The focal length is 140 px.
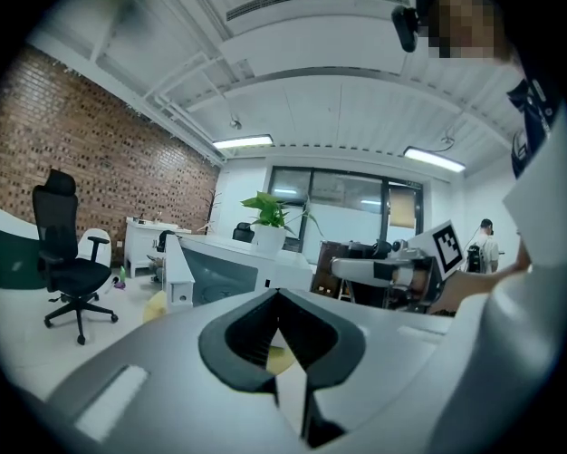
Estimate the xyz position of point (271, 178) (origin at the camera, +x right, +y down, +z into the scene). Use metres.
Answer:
(-0.300, -1.206, 3.241)

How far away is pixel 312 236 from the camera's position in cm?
293.9

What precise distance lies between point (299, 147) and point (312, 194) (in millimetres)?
1091

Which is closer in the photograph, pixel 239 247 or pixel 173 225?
pixel 239 247

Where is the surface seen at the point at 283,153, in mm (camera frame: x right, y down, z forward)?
(12, -1629, 2812)

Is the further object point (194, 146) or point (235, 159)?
point (235, 159)

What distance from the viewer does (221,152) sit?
3.167 meters

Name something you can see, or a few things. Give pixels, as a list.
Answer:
- door (142,245)

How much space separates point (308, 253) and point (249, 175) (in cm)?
228.8

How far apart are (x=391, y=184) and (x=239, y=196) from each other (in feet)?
11.739

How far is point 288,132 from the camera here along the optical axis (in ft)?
7.670

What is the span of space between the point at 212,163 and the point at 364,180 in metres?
3.724

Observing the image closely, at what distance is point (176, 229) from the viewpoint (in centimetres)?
231.2

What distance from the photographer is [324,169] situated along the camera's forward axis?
2.999 meters

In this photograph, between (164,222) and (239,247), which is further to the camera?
(164,222)

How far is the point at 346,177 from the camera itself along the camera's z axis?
287.1 centimetres

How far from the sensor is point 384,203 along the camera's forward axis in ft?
8.524

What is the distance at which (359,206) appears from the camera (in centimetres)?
276.6
